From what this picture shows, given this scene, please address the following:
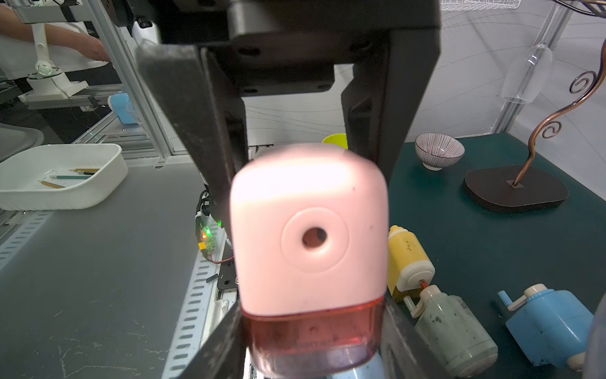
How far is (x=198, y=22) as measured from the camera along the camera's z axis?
7.3cm

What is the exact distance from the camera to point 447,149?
0.59 m

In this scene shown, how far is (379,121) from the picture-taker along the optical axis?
0.278 ft

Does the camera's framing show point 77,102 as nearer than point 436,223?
No

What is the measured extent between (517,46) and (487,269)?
0.54 metres

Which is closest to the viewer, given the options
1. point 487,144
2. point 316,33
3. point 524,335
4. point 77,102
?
point 316,33

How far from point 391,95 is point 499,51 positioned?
29.08 inches

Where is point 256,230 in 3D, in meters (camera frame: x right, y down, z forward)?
(-0.014, 0.012, 0.072)

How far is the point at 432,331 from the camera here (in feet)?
0.90

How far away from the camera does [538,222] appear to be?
0.47 m

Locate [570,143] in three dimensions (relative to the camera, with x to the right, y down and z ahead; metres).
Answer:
(0.656, -0.106, 0.538)

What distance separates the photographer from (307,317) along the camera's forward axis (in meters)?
0.08

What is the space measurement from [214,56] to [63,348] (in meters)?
0.45

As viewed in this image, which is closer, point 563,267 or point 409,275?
point 409,275

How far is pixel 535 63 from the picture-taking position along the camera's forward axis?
0.48 meters

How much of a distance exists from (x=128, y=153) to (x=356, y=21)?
2.620 feet

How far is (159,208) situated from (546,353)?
67.3cm

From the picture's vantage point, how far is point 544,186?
1.699ft

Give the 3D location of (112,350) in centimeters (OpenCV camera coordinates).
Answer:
(-25.5, 20.0, 32.6)

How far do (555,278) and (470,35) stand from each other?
51.8 cm

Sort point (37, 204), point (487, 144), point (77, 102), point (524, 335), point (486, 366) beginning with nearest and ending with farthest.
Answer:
point (486, 366), point (524, 335), point (37, 204), point (487, 144), point (77, 102)

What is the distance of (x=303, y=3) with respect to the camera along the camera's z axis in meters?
0.07

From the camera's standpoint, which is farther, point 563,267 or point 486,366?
point 563,267
